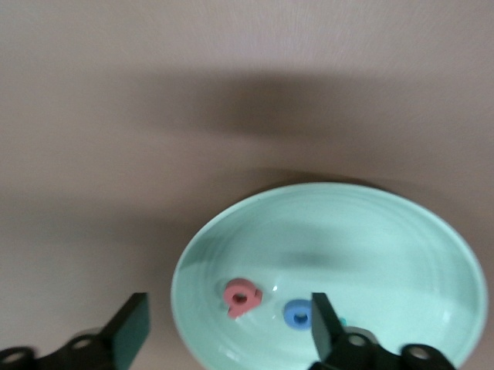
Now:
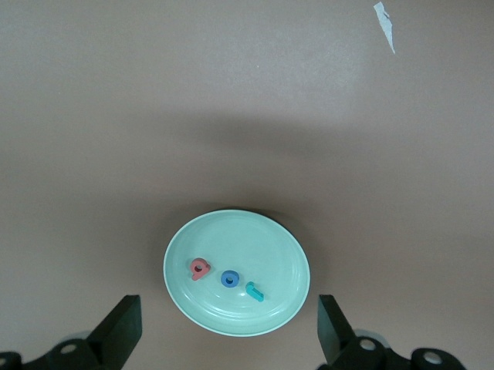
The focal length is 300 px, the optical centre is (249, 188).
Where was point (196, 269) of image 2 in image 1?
[236, 298]
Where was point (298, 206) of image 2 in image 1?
[456, 170]
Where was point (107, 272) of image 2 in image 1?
[82, 300]
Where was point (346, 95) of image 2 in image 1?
out of view
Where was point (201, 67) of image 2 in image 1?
out of view
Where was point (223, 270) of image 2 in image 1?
[287, 298]
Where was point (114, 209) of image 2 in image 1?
[73, 193]
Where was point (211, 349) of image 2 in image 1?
out of view
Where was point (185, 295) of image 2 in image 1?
[218, 342]
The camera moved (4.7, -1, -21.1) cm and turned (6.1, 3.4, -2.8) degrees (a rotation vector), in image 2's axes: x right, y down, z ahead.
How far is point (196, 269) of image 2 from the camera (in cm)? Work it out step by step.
Same point in image 1: (236, 298)
Lens distortion: small
Corrected for the turn = (236, 298) rotated by (-6.1, -3.4, 2.8) degrees = (211, 335)
Parallax in y = 335 - 269 = 66 px
Pixels from centre = 335 - 188 = 147 px
Depth = (focal length * move down - pixels from centre * move ahead) / parallax = (300 * (-1) - 147 * (-21.1)) / 66 = (-300 - (-3101.7)) / 66 = 2801.7 / 66 = 42.4 cm
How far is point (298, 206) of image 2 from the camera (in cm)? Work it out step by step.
Same point in image 1: (456, 170)
Lens distortion: small
Corrected for the turn = (456, 170) rotated by (-6.1, -3.4, 2.8) degrees = (431, 211)
Parallax in x = 431 - 298 = 133 px
Pixels from centre = 431 - 249 = 182 px
Depth = (focal length * move right - pixels from centre * move ahead) / parallax = (300 * 4.7 - 182 * (-21.1)) / 133 = (1410 - (-3840.2)) / 133 = 5250.2 / 133 = 39.5 cm
